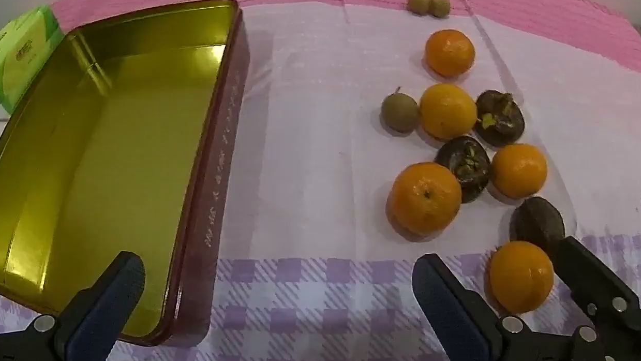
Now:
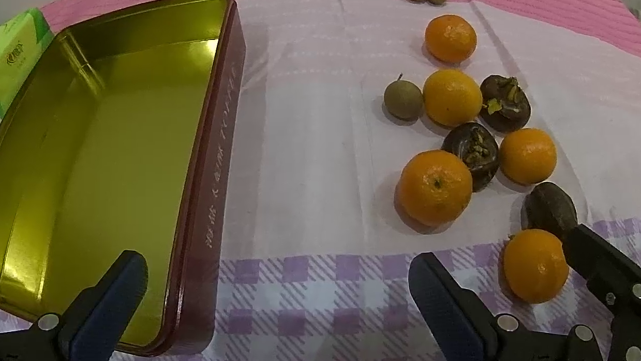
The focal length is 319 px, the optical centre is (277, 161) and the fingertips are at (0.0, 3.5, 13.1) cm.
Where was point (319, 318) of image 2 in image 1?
[310, 317]
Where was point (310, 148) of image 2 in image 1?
[307, 156]
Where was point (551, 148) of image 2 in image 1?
[543, 164]
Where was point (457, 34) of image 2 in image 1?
[456, 49]
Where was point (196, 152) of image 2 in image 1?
[199, 155]
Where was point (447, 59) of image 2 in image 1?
[446, 73]
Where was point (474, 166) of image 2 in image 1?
[464, 178]
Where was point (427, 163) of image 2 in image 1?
[418, 175]
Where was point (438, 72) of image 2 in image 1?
[436, 86]
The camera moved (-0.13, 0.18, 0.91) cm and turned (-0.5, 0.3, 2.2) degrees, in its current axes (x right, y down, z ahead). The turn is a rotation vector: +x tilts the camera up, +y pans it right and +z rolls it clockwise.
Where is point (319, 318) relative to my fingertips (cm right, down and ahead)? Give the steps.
Match in image 1: (310, 317)
Lens distortion: too large to triangulate
Estimated depth ≈ 13.8 cm
Right of the camera ≈ 2.0 cm
Down from the camera ≈ 7.5 cm
Offset = (right, down, depth) − fingertips = (2.0, 7.5, 13.8) − (0.0, 3.5, 13.1) = (2.0, 4.0, 0.7) cm
Between the fingers? no
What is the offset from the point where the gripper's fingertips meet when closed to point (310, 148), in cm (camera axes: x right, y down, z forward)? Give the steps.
Match in image 1: (307, 156)
Lens distortion: small
With the camera's turn undone = (307, 156) rotated by (0.5, -0.3, -2.2) degrees = (305, 152)
Shift in x = 305 − 310 = -5 px, too small to triangulate
Estimated depth ≈ 19.1 cm
Right of the camera = (x − centre x) × depth ÷ focal length = (310 − 277) × 19.1 ÷ 319 = 2.0 cm
Down from the camera = (y − centre y) × depth ÷ focal length = (148 − 161) × 19.1 ÷ 319 = -0.8 cm
Offset = (right, down, depth) − fingertips = (2.0, -0.8, 19.1) − (0.0, 3.5, 13.1) = (2.0, -4.3, 6.0) cm
Between the fingers? no
